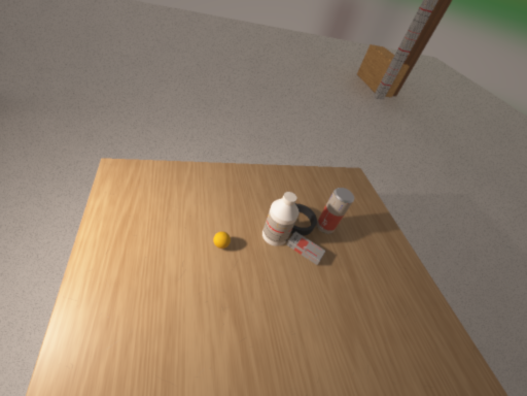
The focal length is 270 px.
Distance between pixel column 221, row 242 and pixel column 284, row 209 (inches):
6.4 inches
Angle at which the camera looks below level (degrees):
45 degrees
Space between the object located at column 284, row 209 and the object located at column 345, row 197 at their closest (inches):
3.7 inches
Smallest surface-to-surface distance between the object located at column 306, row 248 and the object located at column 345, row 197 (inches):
2.5 inches
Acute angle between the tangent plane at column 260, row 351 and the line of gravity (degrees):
90 degrees
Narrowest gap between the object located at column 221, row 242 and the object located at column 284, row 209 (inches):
3.5 inches
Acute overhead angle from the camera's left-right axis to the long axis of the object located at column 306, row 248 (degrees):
33 degrees
